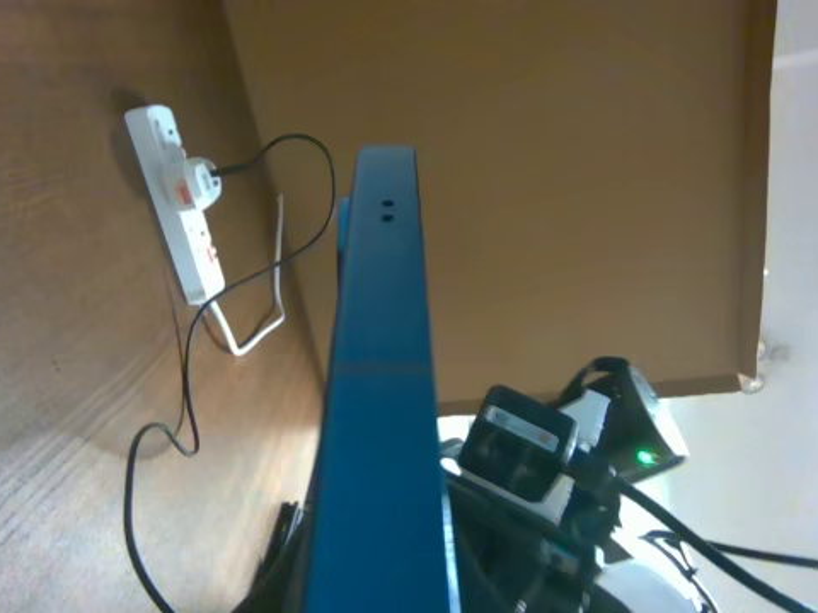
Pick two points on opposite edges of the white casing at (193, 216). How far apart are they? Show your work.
Physical span ≈ 19.8 cm
Opposite edges: (157, 107), (218, 289)
Apparent span = √((218 - 157)² + (289 - 107)²) = 192 px
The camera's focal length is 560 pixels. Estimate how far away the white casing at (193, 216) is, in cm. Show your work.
Distance = focal length × physical span / apparent span = 560 × 19.8 / 192 = 57.8 cm
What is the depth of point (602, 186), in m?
0.900
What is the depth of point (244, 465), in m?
0.673
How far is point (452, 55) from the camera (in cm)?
84.4
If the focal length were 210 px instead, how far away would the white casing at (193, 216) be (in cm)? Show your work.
Distance = focal length × physical span / apparent span = 210 × 19.8 / 192 = 21.7 cm
